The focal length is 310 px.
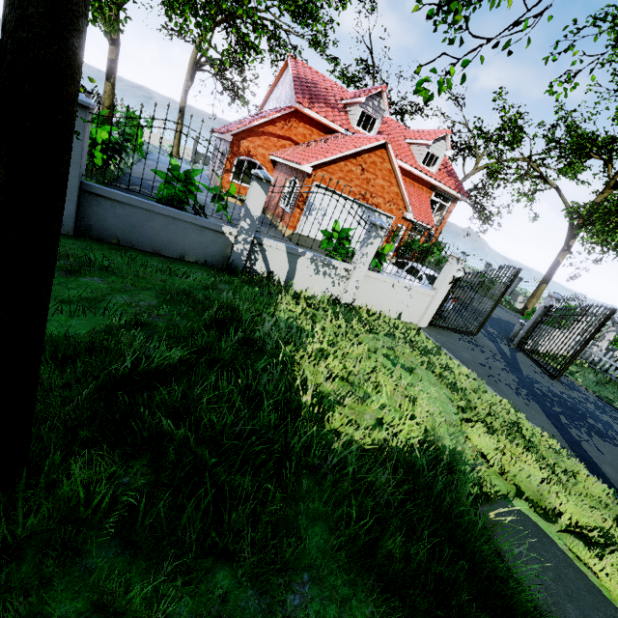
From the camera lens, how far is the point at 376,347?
6.38m

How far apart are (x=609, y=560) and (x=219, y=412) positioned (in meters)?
4.96

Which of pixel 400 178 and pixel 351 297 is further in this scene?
pixel 400 178

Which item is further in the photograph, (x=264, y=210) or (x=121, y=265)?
(x=264, y=210)

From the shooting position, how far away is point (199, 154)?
31562 mm

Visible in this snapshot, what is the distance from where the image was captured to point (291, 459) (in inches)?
119

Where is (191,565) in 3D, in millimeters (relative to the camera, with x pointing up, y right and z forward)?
(-1714, -785, 2066)

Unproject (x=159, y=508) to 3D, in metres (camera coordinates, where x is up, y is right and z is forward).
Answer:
(-1.48, -1.11, 2.29)

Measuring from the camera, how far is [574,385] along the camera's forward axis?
11.4 meters

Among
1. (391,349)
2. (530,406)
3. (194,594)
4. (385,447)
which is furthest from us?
(530,406)

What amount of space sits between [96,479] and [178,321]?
2595mm

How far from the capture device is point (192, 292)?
5570mm

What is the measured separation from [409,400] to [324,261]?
14.0 ft

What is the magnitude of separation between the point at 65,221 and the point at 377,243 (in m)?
6.85

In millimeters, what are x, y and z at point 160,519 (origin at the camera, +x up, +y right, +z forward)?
(-1487, -1045, 2178)

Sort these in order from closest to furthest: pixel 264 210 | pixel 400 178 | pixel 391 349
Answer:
pixel 391 349, pixel 400 178, pixel 264 210

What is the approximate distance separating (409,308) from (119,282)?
8.15m

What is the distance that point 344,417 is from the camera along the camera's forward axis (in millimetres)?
4078

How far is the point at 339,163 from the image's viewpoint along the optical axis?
14.6 metres

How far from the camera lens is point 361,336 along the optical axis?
255 inches

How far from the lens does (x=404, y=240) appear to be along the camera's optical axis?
22750 mm

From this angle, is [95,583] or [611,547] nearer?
[95,583]

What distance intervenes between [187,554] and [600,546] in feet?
17.6
